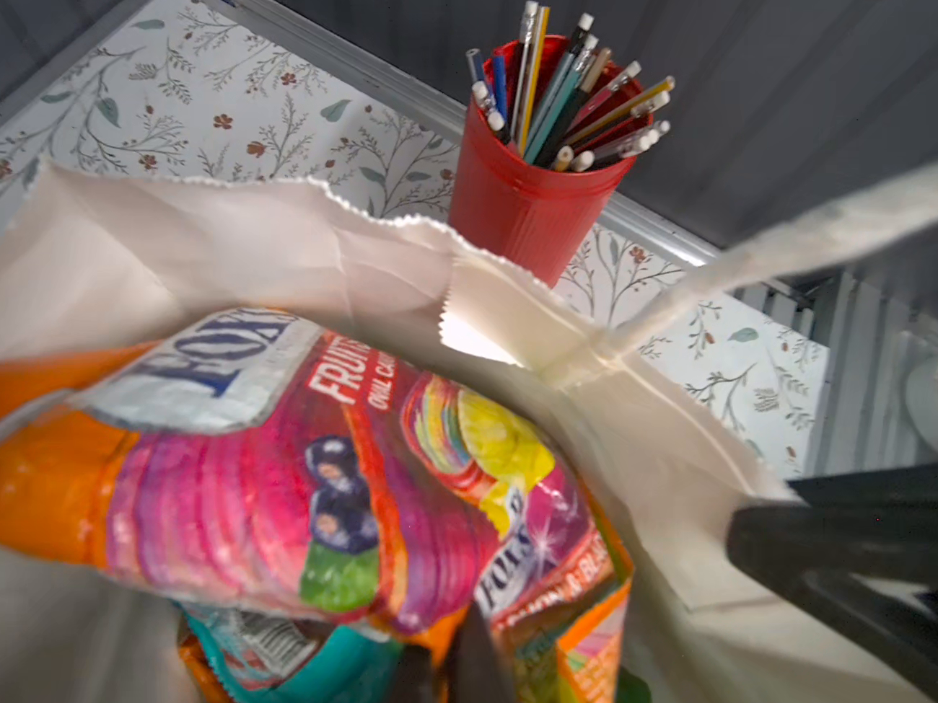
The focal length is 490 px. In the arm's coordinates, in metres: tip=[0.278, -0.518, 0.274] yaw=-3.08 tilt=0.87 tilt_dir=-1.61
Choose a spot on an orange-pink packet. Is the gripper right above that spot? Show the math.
Orange-pink packet: pixel (276, 497)
Going straight down, the gripper lands at: (440, 633)
Gap right in the picture: about -0.031 m
Gap up in the picture: about 0.022 m
Picture right, in the arm's axes = (cos(yaw), sin(yaw)) = (cos(-3.08), sin(-3.08)) = (-0.998, -0.062)
Picture up, in the arm's axes = (-sin(yaw), cos(yaw)) = (0.062, -0.998)
Move = gap right * picture right + gap up * picture up = -0.031 * (-0.998, -0.062) + 0.022 * (0.062, -0.998) = (0.032, -0.020) m
New position = tip + move = (0.278, -0.518) + (0.032, -0.020) = (0.310, -0.538) m
Length of the move = sqrt(0.032^2 + (-0.020)^2) = 0.038 m
Lined up (within 0.02 m)? 0.038 >= 0.02, so no
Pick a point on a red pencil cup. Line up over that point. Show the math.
Red pencil cup: pixel (524, 205)
Going straight down, the gripper lands at: (440, 633)
Gap right in the picture: about 0.066 m
Gap up in the picture: about 0.199 m
Picture right, in the arm's axes = (cos(yaw), sin(yaw)) = (cos(-3.08), sin(-3.08)) = (-0.998, -0.062)
Picture up, in the arm's axes = (-sin(yaw), cos(yaw)) = (0.062, -0.998)
Move = gap right * picture right + gap up * picture up = 0.066 * (-0.998, -0.062) + 0.199 * (0.062, -0.998) = (-0.054, -0.203) m
New position = tip + move = (0.278, -0.518) + (-0.054, -0.203) = (0.224, -0.721) m
Length of the move = sqrt((-0.054)^2 + (-0.203)^2) = 0.210 m
Lined up to begin with (within 0.02 m)? 0.210 >= 0.02, so no
